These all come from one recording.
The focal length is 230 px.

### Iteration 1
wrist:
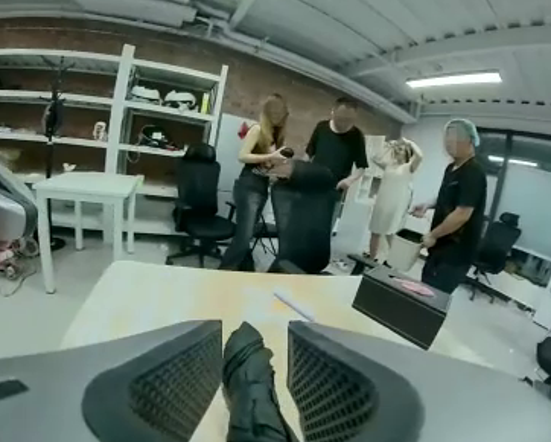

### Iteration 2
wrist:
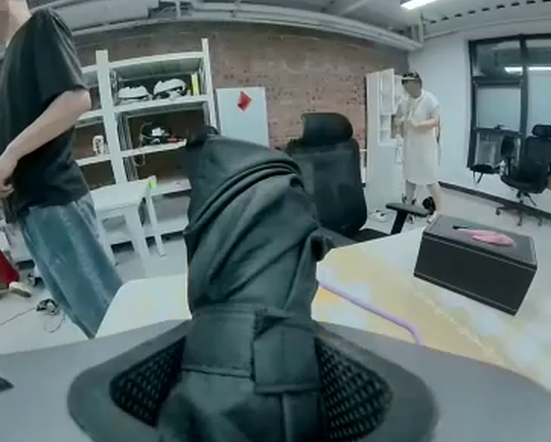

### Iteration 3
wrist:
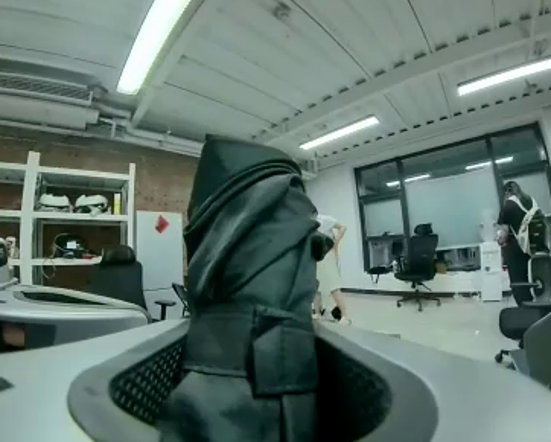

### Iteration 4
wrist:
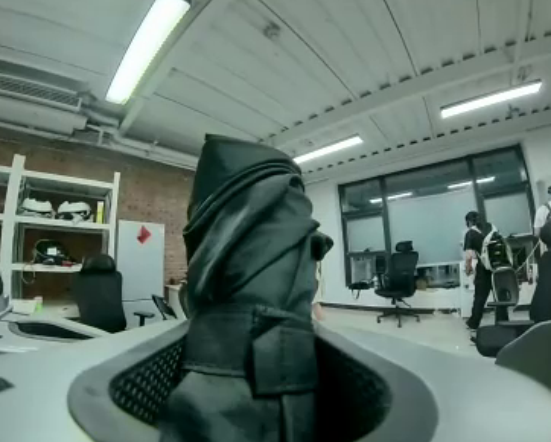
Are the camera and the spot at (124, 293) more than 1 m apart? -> Yes
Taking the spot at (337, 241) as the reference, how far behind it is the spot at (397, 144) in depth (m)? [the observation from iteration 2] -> 2.41
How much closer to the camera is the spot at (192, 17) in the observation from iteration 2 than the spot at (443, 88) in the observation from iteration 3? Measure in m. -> 0.47
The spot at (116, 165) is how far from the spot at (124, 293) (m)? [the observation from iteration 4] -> 1.74
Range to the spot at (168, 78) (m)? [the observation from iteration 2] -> 2.27
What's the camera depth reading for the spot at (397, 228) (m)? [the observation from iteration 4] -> 4.06
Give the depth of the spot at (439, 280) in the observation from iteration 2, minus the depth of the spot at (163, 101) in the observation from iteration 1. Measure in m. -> -1.78
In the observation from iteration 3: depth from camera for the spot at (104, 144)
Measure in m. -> 2.44
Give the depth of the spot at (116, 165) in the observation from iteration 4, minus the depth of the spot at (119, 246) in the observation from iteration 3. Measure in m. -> 0.75
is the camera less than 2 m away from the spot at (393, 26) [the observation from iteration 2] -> No
